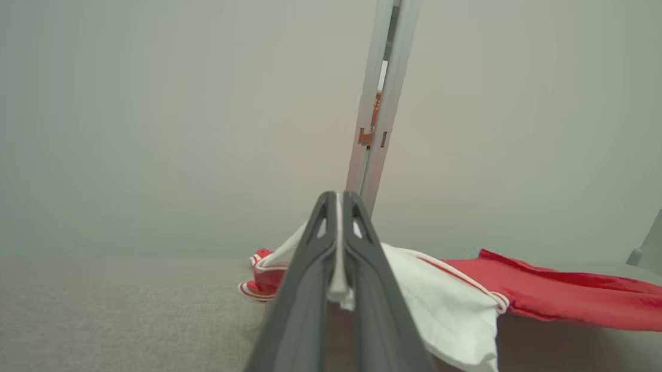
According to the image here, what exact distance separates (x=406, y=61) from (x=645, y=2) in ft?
1.955

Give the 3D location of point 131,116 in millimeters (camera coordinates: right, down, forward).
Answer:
(-366, -128, 519)

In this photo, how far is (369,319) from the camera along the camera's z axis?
0.205 ft

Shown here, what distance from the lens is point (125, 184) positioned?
1.836ft

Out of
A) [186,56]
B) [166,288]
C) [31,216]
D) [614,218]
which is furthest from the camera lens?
[614,218]

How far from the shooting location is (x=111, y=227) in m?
0.585

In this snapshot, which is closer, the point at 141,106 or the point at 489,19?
the point at 141,106

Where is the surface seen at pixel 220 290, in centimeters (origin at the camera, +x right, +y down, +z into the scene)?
(-11.5, 10.9, 29.9)

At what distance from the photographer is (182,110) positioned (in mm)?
530

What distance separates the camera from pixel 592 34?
2.019 feet

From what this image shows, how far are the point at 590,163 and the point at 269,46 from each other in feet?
2.781

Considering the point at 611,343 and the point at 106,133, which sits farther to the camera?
the point at 106,133

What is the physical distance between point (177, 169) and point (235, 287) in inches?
14.20

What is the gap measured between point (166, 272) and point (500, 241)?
2.580ft

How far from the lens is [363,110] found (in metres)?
0.590

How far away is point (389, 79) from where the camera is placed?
577 millimetres

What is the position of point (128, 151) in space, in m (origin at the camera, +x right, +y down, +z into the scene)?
(-0.385, -0.066, 0.540)

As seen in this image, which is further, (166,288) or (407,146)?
(407,146)

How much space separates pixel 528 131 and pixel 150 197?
2.795 ft

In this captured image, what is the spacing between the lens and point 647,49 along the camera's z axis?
0.653 m

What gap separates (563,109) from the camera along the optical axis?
0.671 metres

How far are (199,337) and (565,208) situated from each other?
0.929 meters

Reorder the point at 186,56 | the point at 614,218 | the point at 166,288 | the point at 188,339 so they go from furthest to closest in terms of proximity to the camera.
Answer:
1. the point at 614,218
2. the point at 186,56
3. the point at 166,288
4. the point at 188,339
